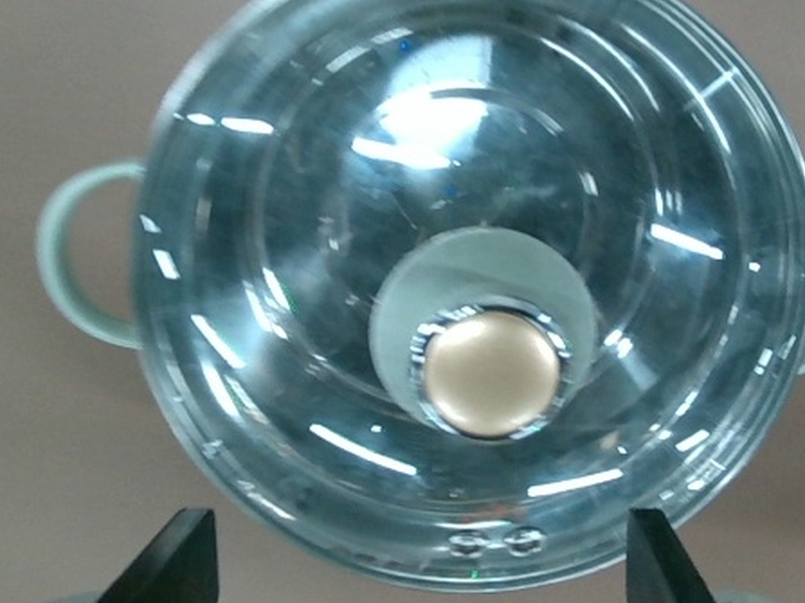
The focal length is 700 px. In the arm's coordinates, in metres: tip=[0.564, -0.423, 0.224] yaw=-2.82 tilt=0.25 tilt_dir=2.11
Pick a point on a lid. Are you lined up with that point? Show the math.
Lid: pixel (274, 274)
Going straight down, the gripper lands at: (422, 409)
Error right in the picture ≈ -0.063 m
Error up in the picture ≈ 0.011 m
Picture right, in the arm's axes = (cos(yaw), sin(yaw)) = (cos(-2.82), sin(-2.82)) = (-0.949, -0.316)
Picture up, in the arm's axes = (-sin(yaw), cos(yaw)) = (0.316, -0.949)
Move = error right * picture right + error up * picture up = -0.063 * (-0.949, -0.316) + 0.011 * (0.316, -0.949) = (0.063, 0.009) m
Target = tip + move = (0.564, -0.423) + (0.063, 0.009) = (0.627, -0.414) m
Length of the move = sqrt(0.063^2 + 0.009^2) = 0.064 m
Lined up (within 0.02 m)? 0.064 >= 0.02, so no
